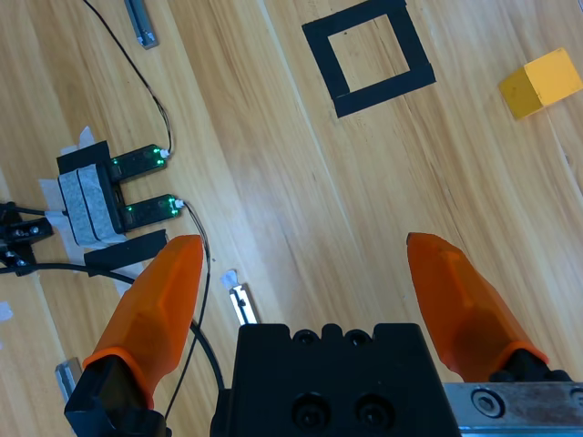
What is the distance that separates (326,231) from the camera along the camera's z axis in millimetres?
350

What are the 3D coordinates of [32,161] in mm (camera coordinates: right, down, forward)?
(-269, -67, 367)

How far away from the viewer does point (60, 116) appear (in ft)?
1.20

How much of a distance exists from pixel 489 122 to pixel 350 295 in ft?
0.71

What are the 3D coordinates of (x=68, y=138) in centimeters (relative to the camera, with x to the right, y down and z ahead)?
(-23.0, -9.0, 36.5)

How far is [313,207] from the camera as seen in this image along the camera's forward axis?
35.1 centimetres

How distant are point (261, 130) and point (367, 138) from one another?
4.12 inches

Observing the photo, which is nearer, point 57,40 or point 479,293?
point 479,293

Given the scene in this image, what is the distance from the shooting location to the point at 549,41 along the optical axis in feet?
1.12

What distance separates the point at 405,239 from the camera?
346 mm

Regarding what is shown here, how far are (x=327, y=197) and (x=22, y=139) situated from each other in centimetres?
32.2

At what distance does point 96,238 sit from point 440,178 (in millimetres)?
339

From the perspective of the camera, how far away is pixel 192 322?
13.92 inches

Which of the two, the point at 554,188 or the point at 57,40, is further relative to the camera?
the point at 57,40

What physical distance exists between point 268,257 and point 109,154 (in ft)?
0.64

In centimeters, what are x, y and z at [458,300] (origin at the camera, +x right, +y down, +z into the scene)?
(5.0, 2.2, 10.6)

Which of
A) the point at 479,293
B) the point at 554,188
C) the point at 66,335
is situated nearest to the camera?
the point at 479,293

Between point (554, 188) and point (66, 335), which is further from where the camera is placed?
point (66, 335)

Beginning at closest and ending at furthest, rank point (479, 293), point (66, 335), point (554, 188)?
1. point (479, 293)
2. point (554, 188)
3. point (66, 335)

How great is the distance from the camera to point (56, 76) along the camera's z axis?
1.206 feet

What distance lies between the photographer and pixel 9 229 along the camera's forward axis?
350 millimetres

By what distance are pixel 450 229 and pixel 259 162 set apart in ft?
0.65

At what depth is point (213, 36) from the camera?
36.0 cm
